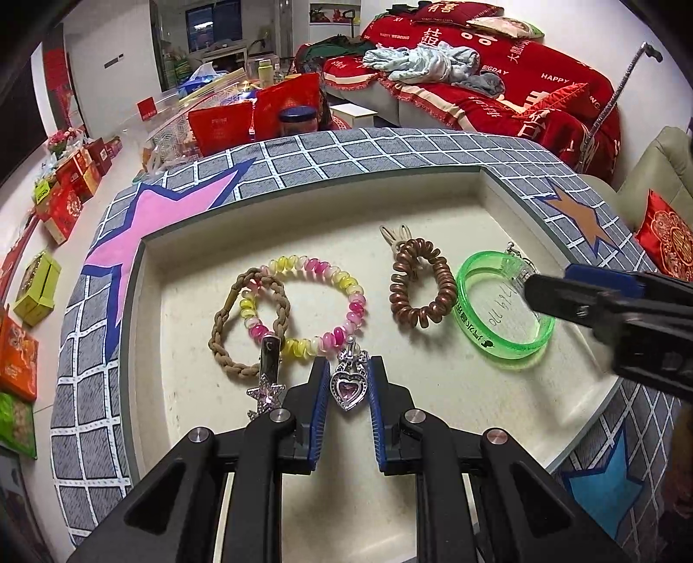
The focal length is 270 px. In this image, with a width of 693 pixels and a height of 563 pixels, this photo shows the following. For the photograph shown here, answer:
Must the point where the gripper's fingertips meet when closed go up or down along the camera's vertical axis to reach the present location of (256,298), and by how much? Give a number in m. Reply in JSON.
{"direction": "up", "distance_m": 0.034}

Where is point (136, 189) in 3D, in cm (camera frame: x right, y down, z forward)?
(-27.0, -13.5, 23.8)

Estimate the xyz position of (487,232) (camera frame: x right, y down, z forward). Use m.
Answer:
(0.117, -0.054, 0.201)

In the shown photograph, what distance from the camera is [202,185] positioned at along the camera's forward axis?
0.24 m

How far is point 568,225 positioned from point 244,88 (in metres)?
0.94

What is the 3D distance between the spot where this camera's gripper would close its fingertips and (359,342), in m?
0.01

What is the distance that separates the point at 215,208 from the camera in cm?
15.5

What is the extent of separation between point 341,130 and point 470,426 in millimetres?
344

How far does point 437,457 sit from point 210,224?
0.576 feet

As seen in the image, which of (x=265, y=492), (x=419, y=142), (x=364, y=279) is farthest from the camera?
(x=419, y=142)

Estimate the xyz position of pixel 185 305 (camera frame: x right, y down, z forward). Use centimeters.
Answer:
(-10.7, 0.6, 15.1)

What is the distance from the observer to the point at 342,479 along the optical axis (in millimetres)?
102

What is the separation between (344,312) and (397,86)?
59.63 inches

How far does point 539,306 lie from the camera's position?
107 mm

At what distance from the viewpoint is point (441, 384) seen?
5.06 inches

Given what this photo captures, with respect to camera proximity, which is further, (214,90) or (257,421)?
(214,90)

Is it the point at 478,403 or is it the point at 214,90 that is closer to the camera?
the point at 478,403

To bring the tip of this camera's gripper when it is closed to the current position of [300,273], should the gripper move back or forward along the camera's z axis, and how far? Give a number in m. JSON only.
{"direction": "forward", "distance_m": 0.034}

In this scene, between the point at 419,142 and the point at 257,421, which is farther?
the point at 419,142

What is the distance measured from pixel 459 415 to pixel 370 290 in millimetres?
88

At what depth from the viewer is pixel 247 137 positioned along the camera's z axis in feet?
1.59

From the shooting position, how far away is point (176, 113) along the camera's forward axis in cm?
50.0

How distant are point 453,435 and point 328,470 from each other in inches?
2.50

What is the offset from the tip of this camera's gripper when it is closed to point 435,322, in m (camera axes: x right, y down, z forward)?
(0.045, -0.021, 0.004)

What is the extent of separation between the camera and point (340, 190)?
0.18 meters

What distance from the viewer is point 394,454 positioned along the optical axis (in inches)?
2.60

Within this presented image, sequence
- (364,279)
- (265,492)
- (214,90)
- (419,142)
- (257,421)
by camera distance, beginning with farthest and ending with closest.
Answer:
(214,90) > (419,142) > (364,279) > (257,421) > (265,492)
